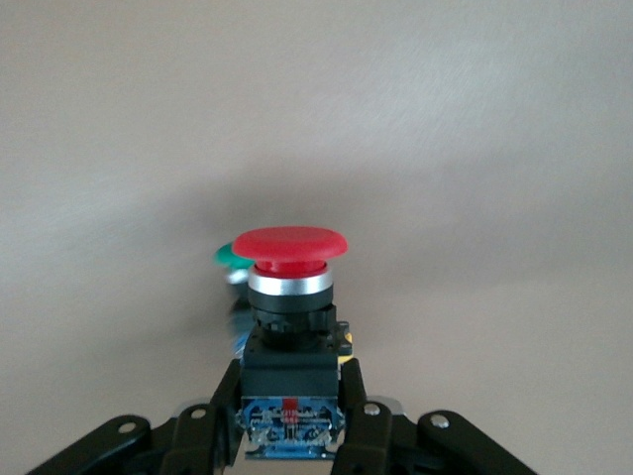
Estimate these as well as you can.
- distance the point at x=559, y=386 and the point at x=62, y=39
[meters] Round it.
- 0.40 m
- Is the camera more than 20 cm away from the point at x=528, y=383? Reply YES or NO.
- YES
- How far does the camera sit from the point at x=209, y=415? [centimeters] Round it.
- 11 cm
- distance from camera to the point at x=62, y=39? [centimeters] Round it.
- 24 cm
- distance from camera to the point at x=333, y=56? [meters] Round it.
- 0.23 m
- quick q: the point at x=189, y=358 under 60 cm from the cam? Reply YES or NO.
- YES
